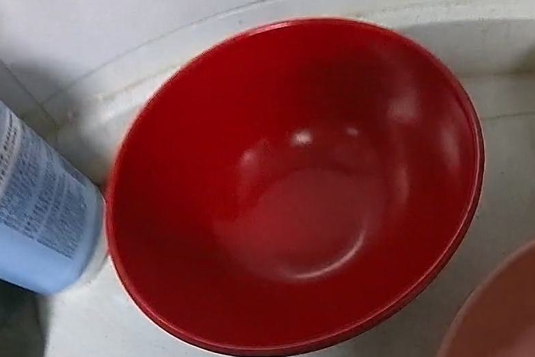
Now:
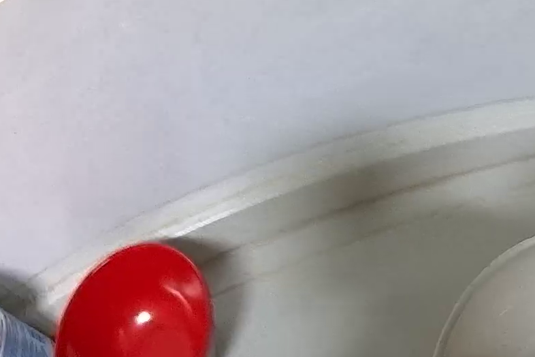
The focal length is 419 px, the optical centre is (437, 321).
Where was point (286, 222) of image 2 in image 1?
[509, 62]
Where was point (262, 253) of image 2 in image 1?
hidden
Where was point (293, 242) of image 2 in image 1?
[512, 90]
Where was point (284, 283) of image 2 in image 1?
[506, 138]
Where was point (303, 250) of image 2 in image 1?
[526, 103]
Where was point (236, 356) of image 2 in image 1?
hidden
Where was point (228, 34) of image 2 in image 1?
out of view
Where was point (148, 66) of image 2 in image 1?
out of view
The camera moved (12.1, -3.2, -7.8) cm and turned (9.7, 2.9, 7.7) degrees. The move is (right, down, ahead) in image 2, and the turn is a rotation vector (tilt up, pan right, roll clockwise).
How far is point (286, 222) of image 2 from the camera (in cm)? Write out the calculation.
Same point in image 1: (509, 62)
Lens distortion: too large to triangulate
Estimated depth ~ 28.6 cm
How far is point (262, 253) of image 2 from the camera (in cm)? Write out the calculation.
Same point in image 1: hidden, so can't triangulate
Estimated depth ~ 28.6 cm
